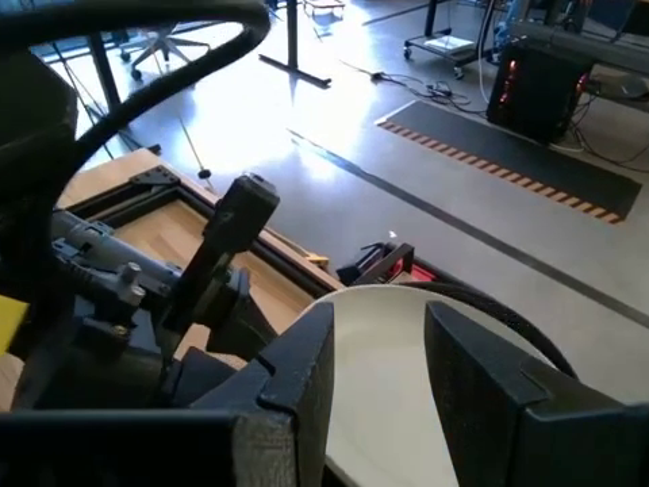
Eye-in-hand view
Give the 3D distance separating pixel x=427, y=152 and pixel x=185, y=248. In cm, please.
212.0 cm.
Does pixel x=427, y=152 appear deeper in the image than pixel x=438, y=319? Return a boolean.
True
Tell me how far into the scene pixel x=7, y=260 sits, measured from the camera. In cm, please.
18.3 cm.
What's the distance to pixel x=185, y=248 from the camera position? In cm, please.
65.5 cm.
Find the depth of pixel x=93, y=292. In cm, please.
17.7 cm.
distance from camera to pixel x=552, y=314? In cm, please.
165.2 cm.
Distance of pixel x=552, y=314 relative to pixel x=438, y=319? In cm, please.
179.8 cm.
